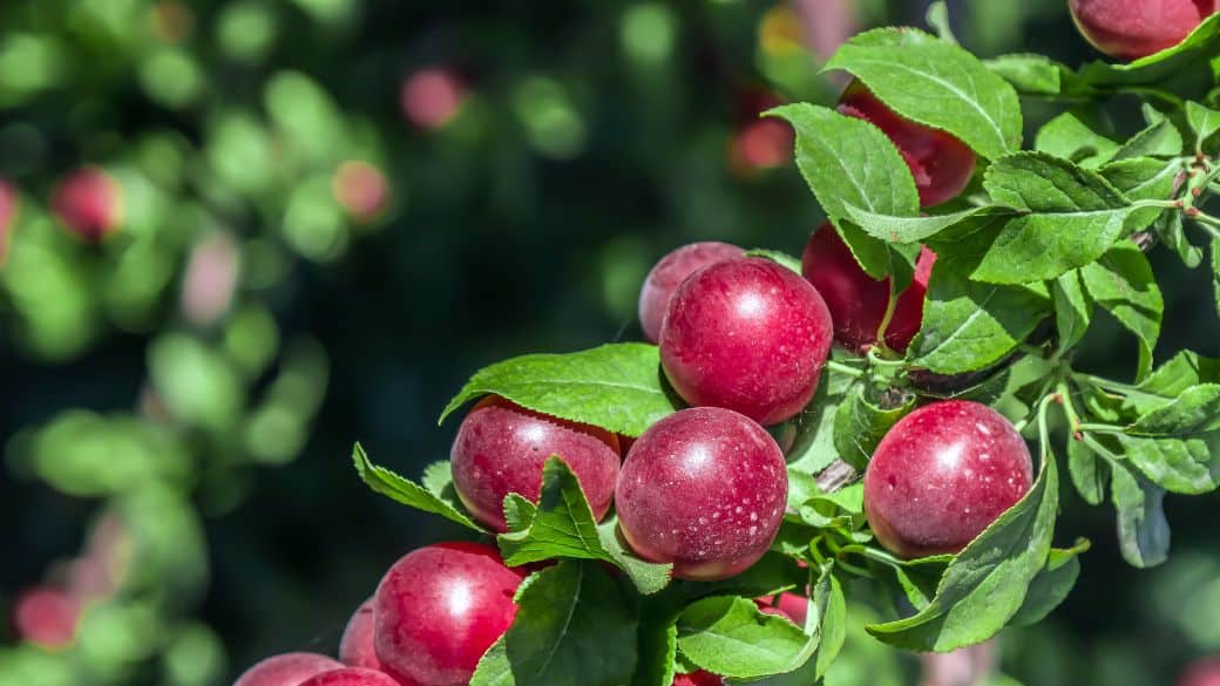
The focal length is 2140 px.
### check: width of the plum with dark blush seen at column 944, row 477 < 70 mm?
yep

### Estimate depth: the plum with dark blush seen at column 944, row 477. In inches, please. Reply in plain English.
Looking through the camera, the plum with dark blush seen at column 944, row 477 is about 14.6 in away.

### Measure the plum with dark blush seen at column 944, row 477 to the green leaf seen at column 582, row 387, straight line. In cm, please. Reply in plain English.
Straight-line distance, the plum with dark blush seen at column 944, row 477 to the green leaf seen at column 582, row 387: 6.8 cm.

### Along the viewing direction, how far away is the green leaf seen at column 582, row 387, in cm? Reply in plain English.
The camera is separated from the green leaf seen at column 582, row 387 by 38.6 cm.

